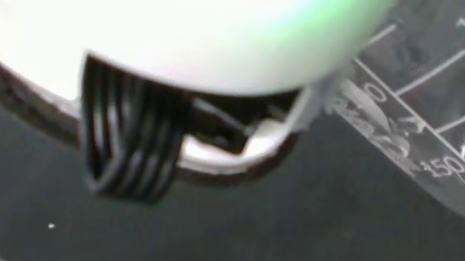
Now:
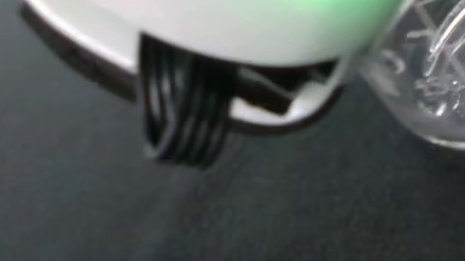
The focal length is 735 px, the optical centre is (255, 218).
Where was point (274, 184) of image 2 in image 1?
[362, 243]
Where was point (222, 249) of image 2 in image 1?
out of view
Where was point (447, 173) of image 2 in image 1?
out of view
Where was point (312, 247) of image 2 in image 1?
out of view
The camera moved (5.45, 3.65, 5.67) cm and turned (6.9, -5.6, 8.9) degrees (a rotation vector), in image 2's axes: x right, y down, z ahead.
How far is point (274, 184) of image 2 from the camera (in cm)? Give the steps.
Same point in image 1: (362, 243)
Lens distortion: small
Corrected for the turn = (362, 243) rotated by (-6.9, 5.6, -8.9) degrees = (448, 310)
Parallax in x = 448 - 274 = 174 px
Pixels from centre = 448 - 255 = 193 px
Depth = (focal length * move right - pixels from centre * move ahead) / parallax = (735 * 5.45 - 193 * 5.67) / 174 = (4005.75 - 1094.31) / 174 = 2911.44 / 174 = 16.7 cm
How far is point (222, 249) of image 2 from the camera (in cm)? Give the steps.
Same point in image 1: out of view, so can't triangulate
Depth: about 16.6 cm
